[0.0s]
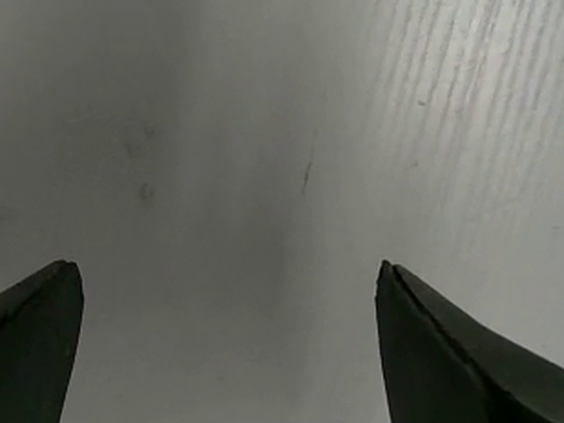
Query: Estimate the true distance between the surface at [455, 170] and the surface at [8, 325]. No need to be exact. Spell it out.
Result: sixteen centimetres
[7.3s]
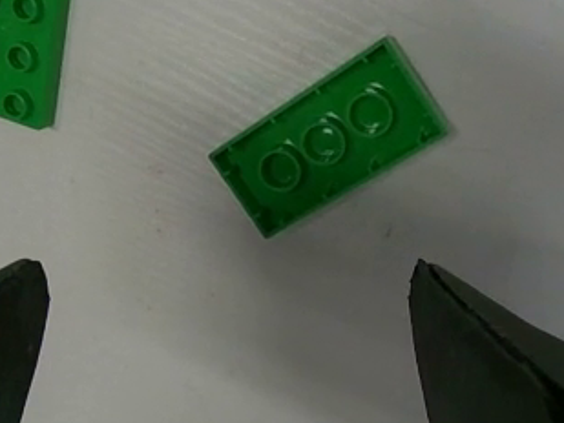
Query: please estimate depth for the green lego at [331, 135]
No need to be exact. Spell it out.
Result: twenty-one centimetres
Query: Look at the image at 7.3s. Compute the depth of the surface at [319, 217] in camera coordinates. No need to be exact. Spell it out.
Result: twenty-three centimetres
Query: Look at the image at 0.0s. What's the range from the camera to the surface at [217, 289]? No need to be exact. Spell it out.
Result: twenty-four centimetres
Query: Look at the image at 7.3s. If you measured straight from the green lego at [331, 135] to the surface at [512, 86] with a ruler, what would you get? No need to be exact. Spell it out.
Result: five centimetres
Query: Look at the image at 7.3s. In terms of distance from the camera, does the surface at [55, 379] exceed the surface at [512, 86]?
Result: yes
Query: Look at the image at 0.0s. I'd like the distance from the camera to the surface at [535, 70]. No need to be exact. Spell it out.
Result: twenty-one centimetres
